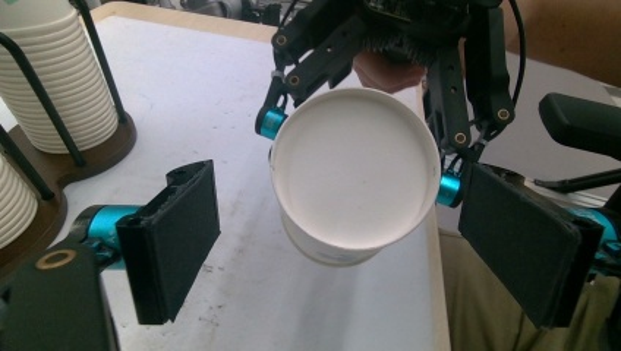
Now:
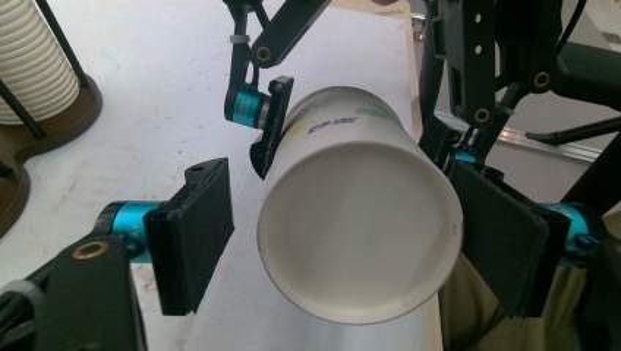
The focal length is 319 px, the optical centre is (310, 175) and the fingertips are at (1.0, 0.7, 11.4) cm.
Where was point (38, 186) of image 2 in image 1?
[74, 210]
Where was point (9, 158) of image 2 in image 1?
[52, 183]
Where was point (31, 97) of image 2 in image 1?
[78, 129]
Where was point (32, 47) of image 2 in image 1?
[86, 87]
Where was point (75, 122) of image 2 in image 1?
[111, 153]
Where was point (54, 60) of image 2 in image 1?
[102, 98]
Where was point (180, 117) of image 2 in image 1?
[206, 152]
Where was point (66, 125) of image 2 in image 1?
[103, 155]
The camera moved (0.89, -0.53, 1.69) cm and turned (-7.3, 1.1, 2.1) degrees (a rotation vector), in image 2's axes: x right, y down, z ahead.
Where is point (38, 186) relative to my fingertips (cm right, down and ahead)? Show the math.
Match in image 1: (74, 210)
Lens distortion: small
With the camera's turn undone = (74, 210) rotated by (7.3, -1.1, -2.1) degrees = (67, 178)
Parallax in x = 67 - 38 = 29 px
Pixels from centre = 67 - 310 = -243 px
Depth = (focal length × move right - pixels from centre × move ahead) / parallax = (319 × 0.89 - (-243) × 1.69) / 29 = (283.91 - (-410.67)) / 29 = 694.58 / 29 = 24.0 cm
Right of the camera ≈ -20.7 cm
Down from the camera ≈ 0.8 cm
From the fingertips = (right, down, depth) - fingertips = (-20.7, 0.8, 24.0) - (1.0, 0.7, 11.4) = (-21.7, 0.1, 12.6) cm
Would closing now pinch that exact spot? no
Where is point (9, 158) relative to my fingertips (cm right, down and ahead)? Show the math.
Match in image 1: (52, 183)
Lens distortion: small
With the camera's turn undone = (52, 183) rotated by (7.3, -1.1, -2.1) degrees = (41, 152)
Parallax in x = 41 - 9 = 32 px
Pixels from centre = 41 - 310 = -269 px
Depth = (focal length × move right - pixels from centre × move ahead) / parallax = (319 × 0.89 - (-269) × 1.69) / 32 = (283.91 - (-454.61)) / 32 = 738.52 / 32 = 23.1 cm
Right of the camera ≈ -22.0 cm
Down from the camera ≈ -1.2 cm
From the fingertips = (right, down, depth) - fingertips = (-22.0, -1.2, 23.1) - (1.0, 0.7, 11.4) = (-23.0, -1.9, 11.7) cm
Would closing now pinch that exact spot? no
